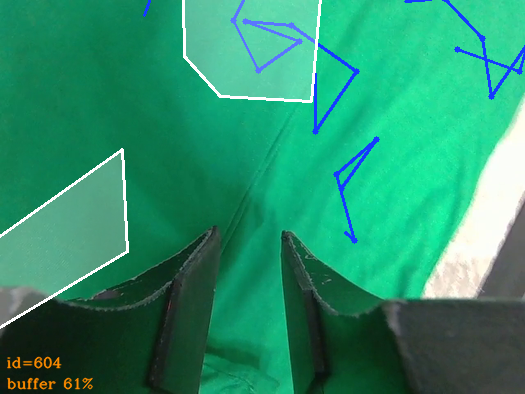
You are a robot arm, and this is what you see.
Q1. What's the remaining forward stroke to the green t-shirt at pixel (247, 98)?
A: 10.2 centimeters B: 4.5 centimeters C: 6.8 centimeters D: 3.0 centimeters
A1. B

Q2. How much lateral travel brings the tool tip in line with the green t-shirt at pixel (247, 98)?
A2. Left by 0.1 centimeters.

